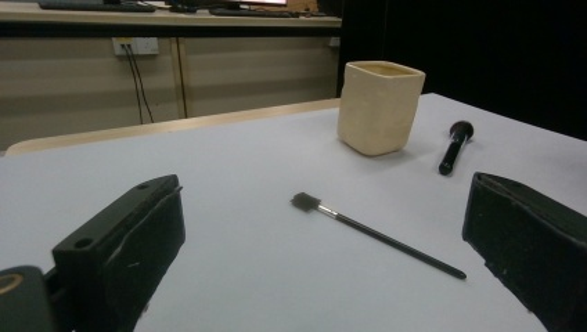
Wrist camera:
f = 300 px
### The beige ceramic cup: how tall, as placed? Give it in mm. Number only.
108

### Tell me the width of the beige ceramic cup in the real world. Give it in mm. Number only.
94

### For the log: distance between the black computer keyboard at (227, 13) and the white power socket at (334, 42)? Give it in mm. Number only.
685

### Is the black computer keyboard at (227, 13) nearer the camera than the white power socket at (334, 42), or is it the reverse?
black computer keyboard

